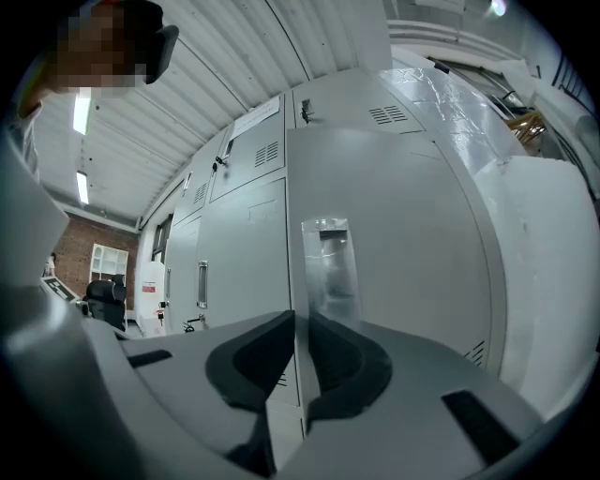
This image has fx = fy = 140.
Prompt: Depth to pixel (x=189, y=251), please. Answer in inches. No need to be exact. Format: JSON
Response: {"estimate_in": 14}

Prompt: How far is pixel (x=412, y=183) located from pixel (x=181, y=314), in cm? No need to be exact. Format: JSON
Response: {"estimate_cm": 64}

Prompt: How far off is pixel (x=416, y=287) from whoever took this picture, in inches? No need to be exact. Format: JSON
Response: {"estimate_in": 6}

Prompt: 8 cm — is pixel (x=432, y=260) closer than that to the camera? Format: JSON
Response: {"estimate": false}

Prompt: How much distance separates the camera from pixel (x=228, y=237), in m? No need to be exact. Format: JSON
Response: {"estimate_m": 0.29}

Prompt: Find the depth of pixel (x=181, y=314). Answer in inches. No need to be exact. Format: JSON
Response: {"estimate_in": 13}

